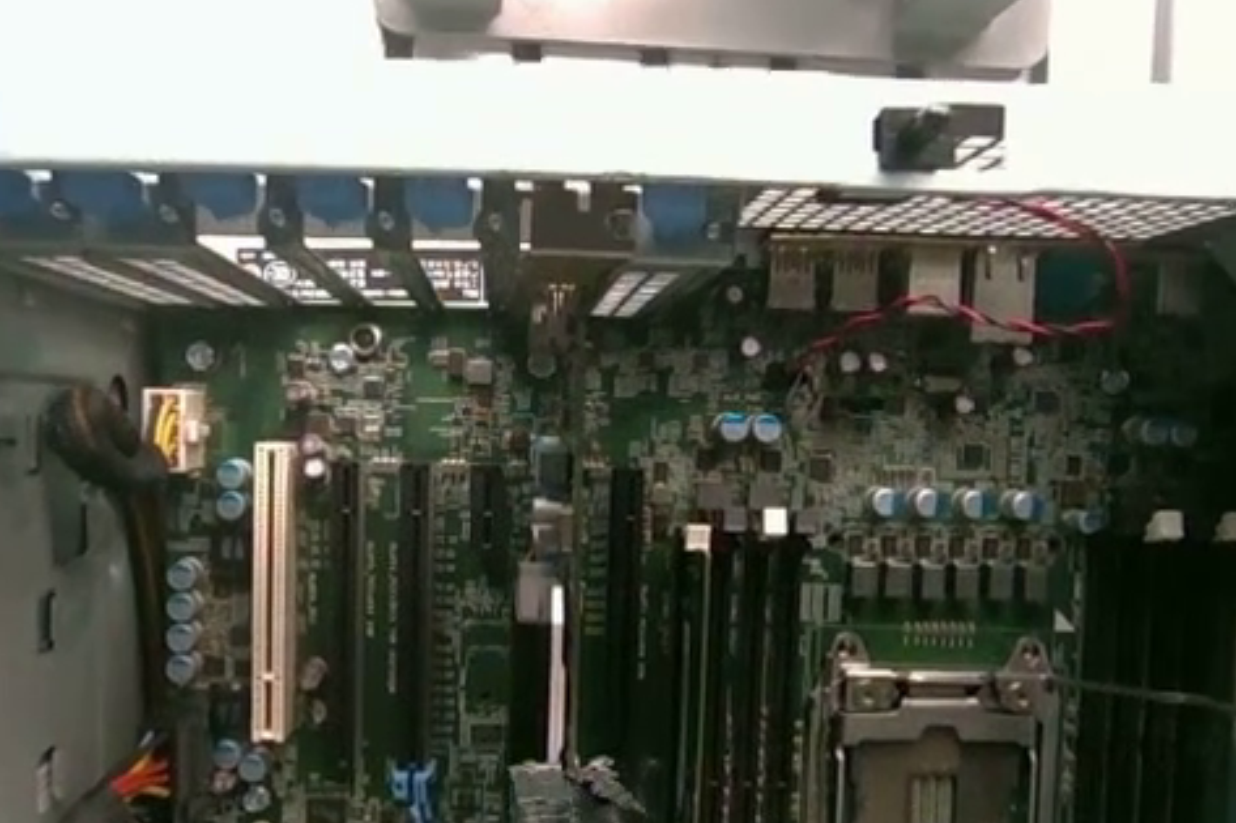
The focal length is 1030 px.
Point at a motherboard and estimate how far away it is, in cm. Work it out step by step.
Pixel: (738, 547)
Endpoints: (172, 564), (1088, 601)
Size in pixels = √((1088 - 172)² + (601 - 564)²) = 917 px
Physical size ≈ 27.2 cm
Distance from the camera = focal length × physical size / size in pixels = 1030 × 27.2 / 917 = 30.6 cm
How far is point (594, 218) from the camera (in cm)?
18.8
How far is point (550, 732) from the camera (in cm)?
22.9
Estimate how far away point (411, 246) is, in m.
0.196
